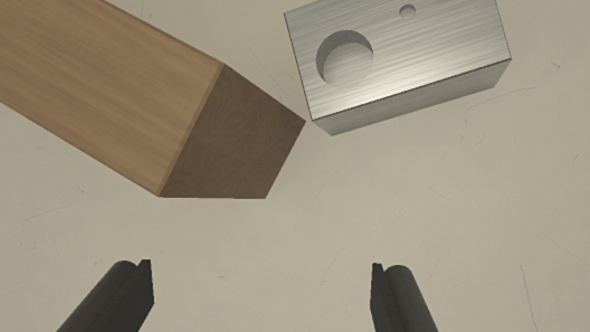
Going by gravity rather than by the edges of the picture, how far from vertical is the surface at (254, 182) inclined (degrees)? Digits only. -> 0
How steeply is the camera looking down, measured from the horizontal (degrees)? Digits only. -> 76
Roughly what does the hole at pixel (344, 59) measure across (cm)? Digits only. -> 2
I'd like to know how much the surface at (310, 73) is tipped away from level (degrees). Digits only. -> 1
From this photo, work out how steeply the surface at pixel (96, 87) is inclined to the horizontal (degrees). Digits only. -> 0
